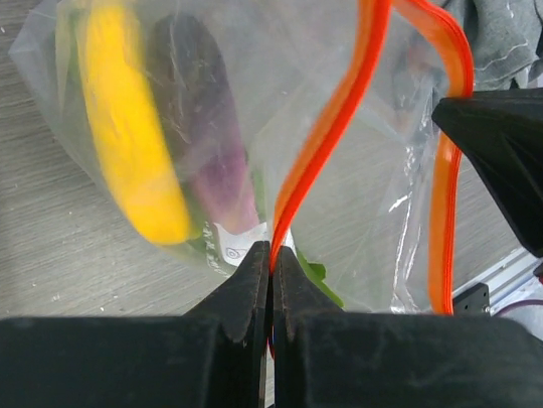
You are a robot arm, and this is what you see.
Of point (491, 158) and point (16, 219), nearest the camera position is point (491, 158).
The image puts point (384, 287) at a depth of 0.45 m.
In this image, the depth of point (39, 223) is roughly 0.27 m.
The distance from point (491, 158) to point (252, 281) is 0.13 m.
Point (303, 248) lies at roughly 0.39 m from the camera.
Point (252, 281) is at a depth of 0.10 m.
The distance from point (384, 287) to point (39, 223) is 0.35 m.
